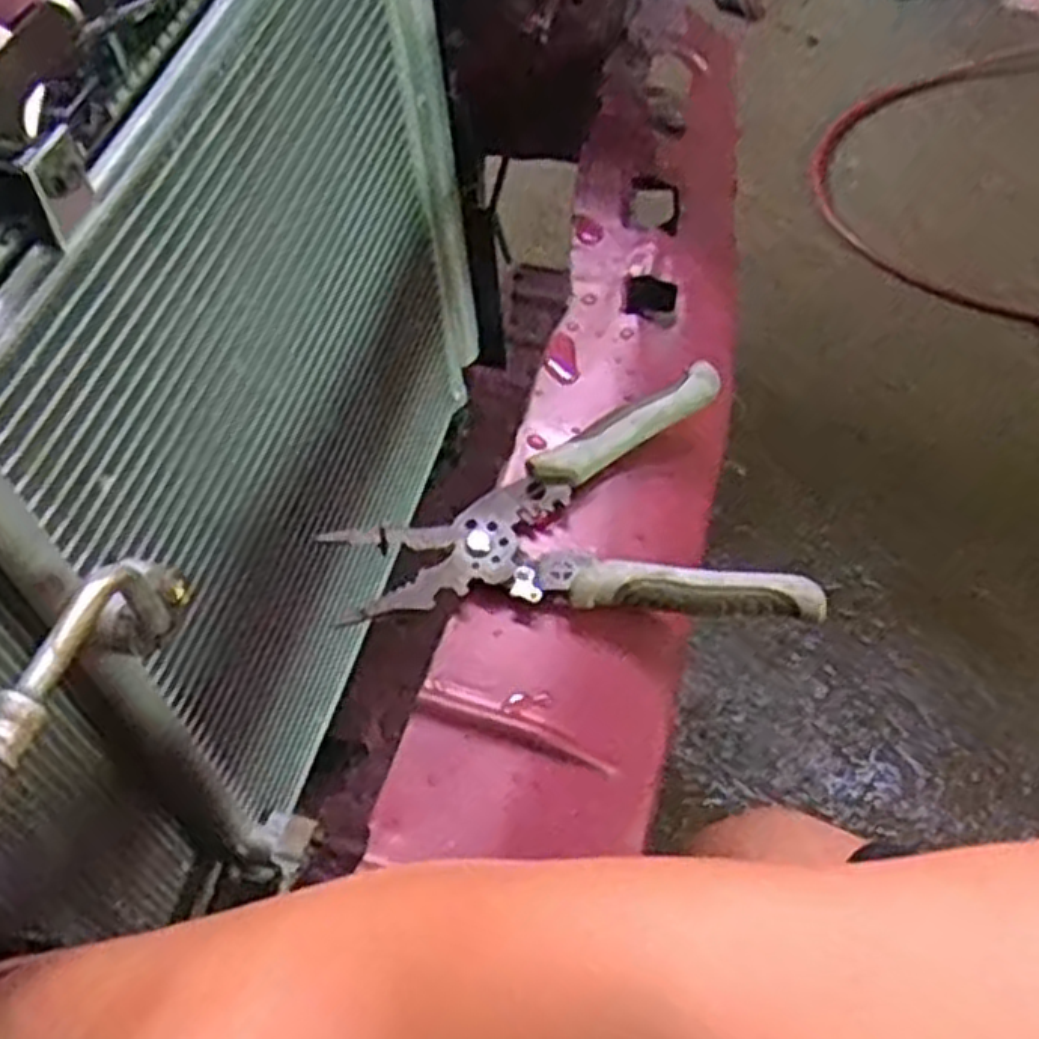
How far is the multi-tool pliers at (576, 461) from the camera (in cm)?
45.6
